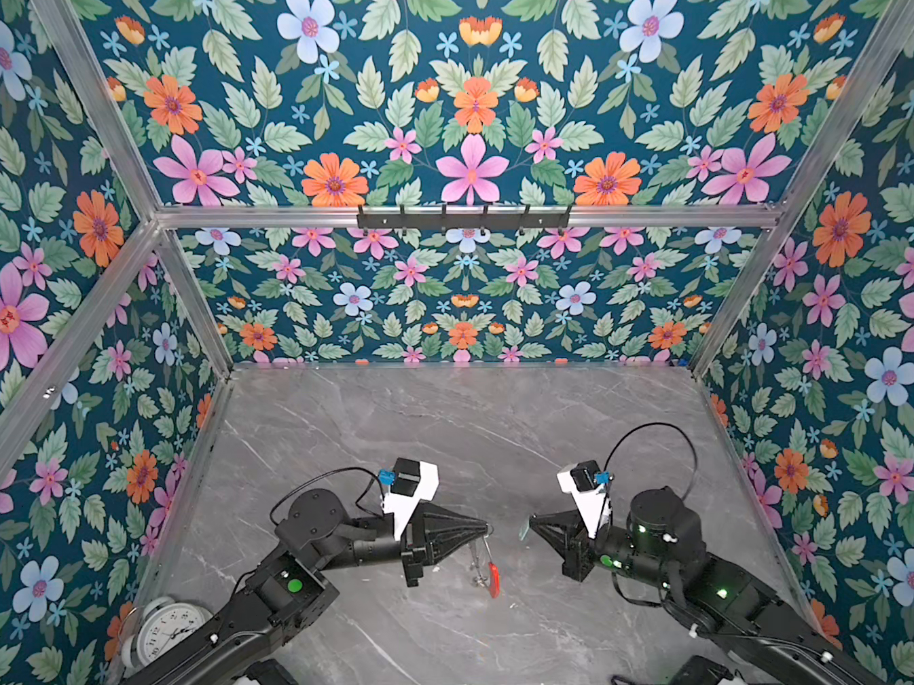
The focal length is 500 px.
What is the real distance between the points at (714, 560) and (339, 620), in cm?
59.3
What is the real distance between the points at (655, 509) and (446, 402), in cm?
65.9
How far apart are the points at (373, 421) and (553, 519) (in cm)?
53.1
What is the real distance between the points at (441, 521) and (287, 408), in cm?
69.0
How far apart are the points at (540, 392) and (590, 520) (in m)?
0.564
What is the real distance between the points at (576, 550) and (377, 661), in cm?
40.7
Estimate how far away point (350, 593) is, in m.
0.882
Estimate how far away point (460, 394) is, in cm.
117.7
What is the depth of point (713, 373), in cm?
123.6
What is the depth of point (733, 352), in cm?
114.6
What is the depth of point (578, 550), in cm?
62.1
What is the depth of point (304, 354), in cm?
124.3
